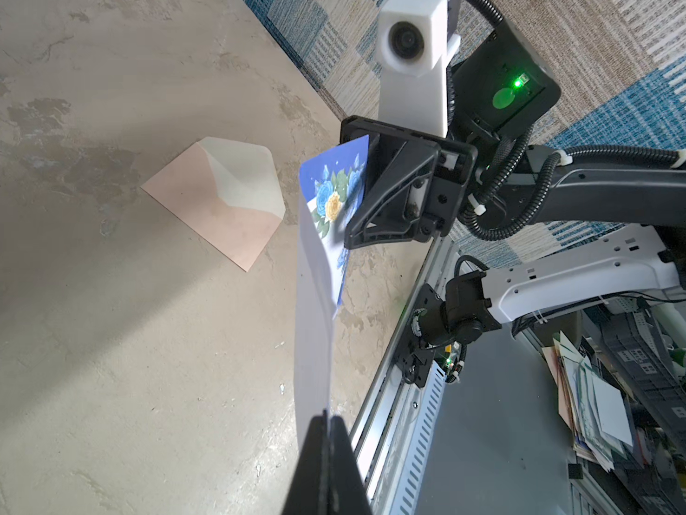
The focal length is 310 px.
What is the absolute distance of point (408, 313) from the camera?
1.920 feet

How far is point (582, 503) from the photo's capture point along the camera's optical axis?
676 mm

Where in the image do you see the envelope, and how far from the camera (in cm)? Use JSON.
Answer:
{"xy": [208, 212], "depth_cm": 41.3}

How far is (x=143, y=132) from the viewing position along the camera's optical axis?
1.319 ft

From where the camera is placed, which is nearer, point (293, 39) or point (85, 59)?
point (85, 59)

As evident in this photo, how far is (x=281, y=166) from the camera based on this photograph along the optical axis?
0.543m

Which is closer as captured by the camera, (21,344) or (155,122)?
(21,344)

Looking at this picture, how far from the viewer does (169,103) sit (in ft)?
1.468

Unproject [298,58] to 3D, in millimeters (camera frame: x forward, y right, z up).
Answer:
(757, -110, 456)

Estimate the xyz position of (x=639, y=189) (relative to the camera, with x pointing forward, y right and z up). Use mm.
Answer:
(299, 270, 58)

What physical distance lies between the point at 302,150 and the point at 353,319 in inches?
12.27

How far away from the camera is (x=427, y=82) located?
207mm

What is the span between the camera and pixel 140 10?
1.591ft

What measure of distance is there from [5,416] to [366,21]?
781 millimetres

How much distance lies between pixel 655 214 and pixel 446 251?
0.466 m

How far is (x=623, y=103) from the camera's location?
54.7 cm

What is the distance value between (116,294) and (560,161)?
459mm
